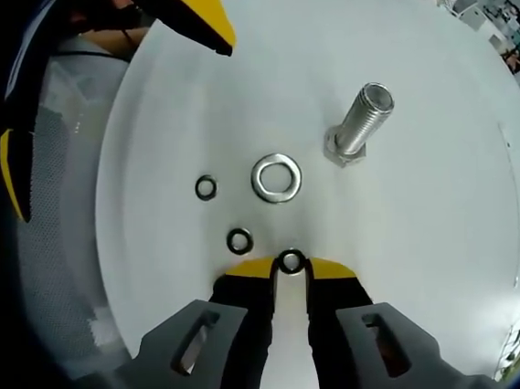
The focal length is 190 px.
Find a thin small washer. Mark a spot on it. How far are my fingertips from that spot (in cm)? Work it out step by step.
Where the fingertips would meet: at (289, 262), depth ≈ 12.5 cm
Thin small washer: at (206, 178), depth ≈ 13.4 cm
Ahead = object depth - fingertip depth = 13.4 - 12.5 = 0.9 cm
Right of the fingertips ≈ -6.0 cm
Down from the fingertips ≈ -5.9 cm
Total distance = √(ahead² + right² + down²) = √(0.9² + (-6.0)² + (-5.9)²) = 8.5 cm
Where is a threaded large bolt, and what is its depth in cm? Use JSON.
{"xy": [373, 105], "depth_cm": 7.7}
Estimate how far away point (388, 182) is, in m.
0.134
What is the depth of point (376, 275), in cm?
11.6
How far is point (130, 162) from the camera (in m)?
0.139
